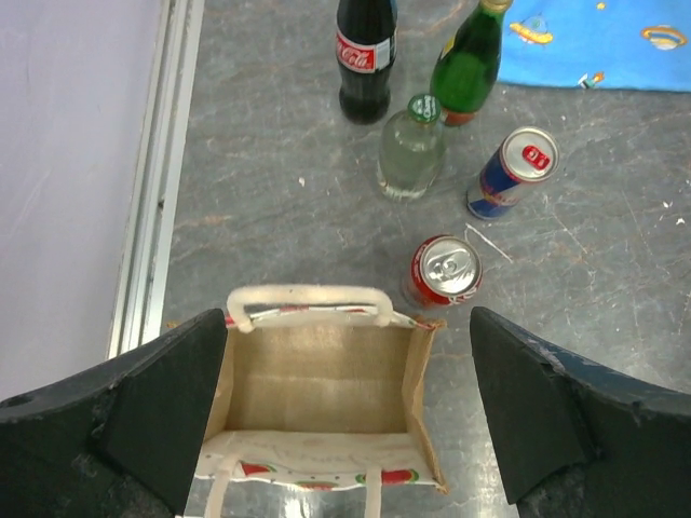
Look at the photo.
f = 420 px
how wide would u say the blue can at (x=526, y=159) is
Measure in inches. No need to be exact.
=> 2 inches
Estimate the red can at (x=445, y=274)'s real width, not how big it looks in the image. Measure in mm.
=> 64 millimeters or so.
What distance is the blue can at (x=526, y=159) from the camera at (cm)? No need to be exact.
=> The camera is 37 centimeters from the blue can at (x=526, y=159).
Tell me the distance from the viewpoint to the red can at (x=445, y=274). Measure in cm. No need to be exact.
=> 37 centimeters from the camera.
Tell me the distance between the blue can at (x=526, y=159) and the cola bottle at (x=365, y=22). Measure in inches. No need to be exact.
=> It comes to 7 inches.
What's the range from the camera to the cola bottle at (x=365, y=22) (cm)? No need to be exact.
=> Roughly 35 centimeters from the viewpoint.
